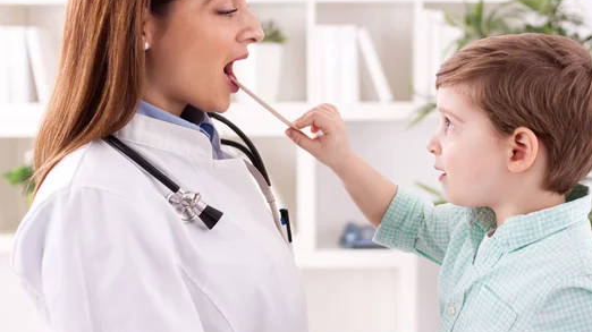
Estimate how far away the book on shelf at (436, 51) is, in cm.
261.9
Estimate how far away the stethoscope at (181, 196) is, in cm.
103.9
